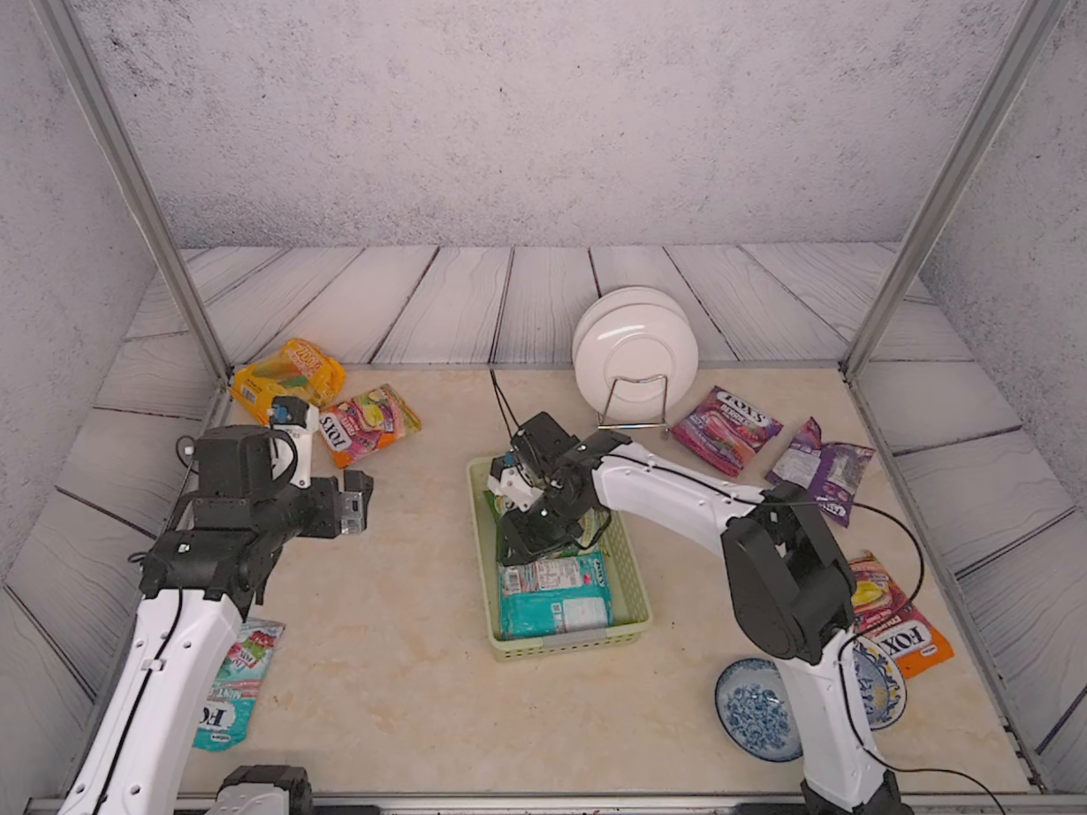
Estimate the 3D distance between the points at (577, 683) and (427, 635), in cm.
21.1
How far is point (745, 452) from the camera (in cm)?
109.5
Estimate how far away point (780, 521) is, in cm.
59.8
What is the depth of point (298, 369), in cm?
117.4
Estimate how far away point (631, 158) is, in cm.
96.6
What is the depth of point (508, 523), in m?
0.844
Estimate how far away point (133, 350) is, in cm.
98.5
